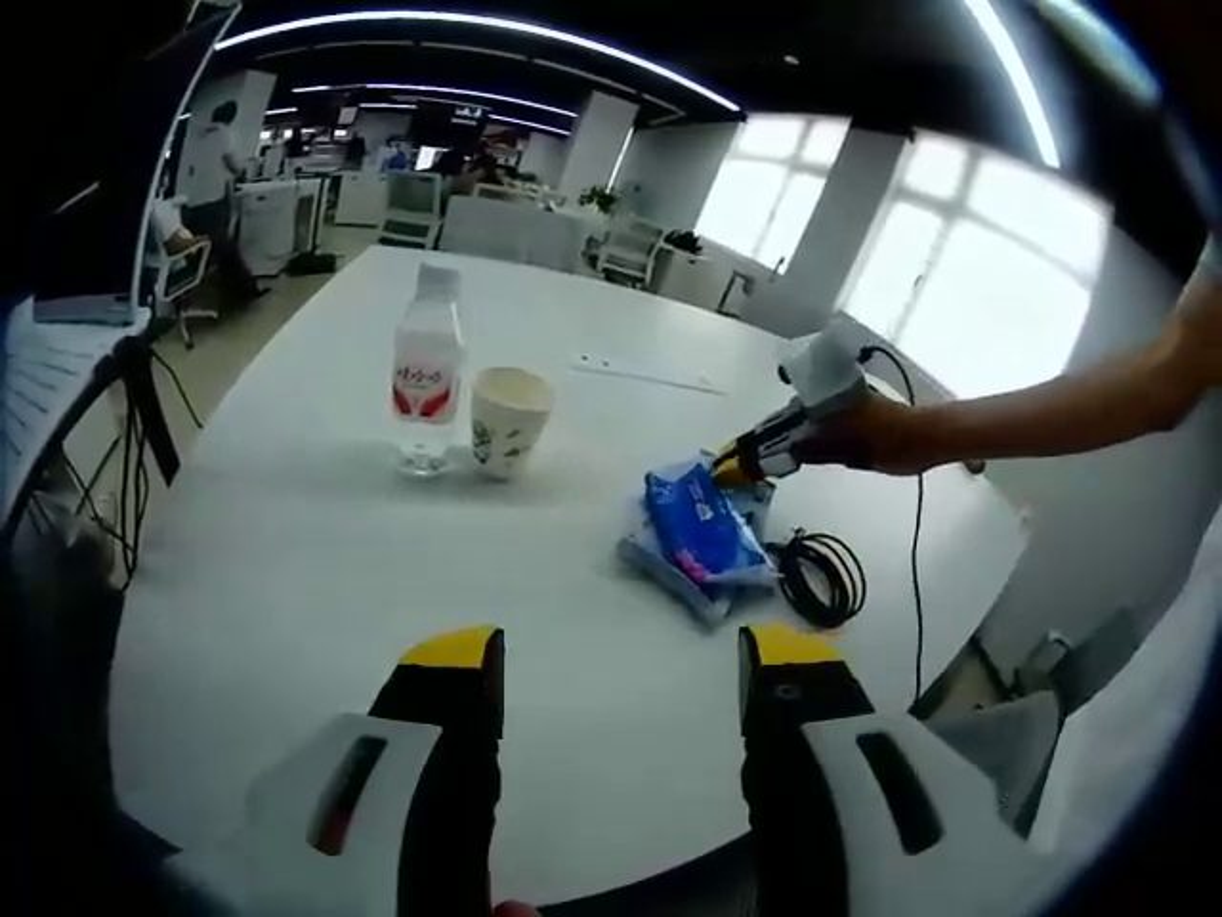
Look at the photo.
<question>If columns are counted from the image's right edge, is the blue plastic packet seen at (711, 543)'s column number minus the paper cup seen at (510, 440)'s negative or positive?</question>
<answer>negative</answer>
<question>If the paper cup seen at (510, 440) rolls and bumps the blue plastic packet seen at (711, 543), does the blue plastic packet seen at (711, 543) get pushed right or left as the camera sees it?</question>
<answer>right</answer>
